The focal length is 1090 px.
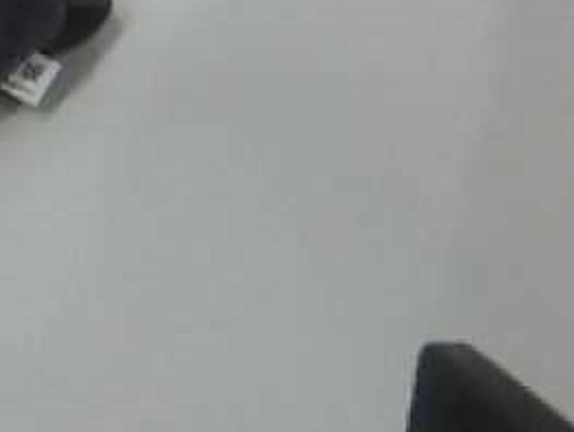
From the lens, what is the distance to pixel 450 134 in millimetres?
435

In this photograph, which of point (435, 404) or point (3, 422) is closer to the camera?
point (435, 404)

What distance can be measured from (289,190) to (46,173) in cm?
9.0

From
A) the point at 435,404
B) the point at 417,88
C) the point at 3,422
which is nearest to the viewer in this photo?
the point at 435,404

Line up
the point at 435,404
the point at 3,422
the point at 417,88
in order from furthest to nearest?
the point at 417,88
the point at 3,422
the point at 435,404

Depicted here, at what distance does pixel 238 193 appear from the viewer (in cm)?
40.2

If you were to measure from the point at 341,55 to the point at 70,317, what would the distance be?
6.57 inches

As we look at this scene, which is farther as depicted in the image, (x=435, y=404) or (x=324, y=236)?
(x=324, y=236)

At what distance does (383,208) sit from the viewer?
0.406 m

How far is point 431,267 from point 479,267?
0.055 ft

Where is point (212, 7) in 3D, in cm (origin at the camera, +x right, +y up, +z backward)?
(-3.1, 9.0, -46.4)

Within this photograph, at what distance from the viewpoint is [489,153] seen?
0.431 metres

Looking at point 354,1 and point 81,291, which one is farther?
point 354,1

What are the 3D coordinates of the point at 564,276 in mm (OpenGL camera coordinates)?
(94, -20, -399)

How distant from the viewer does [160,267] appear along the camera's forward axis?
1.235 ft

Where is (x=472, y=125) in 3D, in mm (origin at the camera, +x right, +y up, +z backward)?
(71, 36, -438)

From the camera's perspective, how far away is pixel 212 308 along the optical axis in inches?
14.56

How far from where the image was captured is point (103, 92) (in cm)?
42.4

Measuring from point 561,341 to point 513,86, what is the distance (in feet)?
0.390

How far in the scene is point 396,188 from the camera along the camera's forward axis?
413mm

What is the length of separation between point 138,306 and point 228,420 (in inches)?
1.94

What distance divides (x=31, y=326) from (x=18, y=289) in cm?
1.5

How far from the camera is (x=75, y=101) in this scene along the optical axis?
0.420 meters
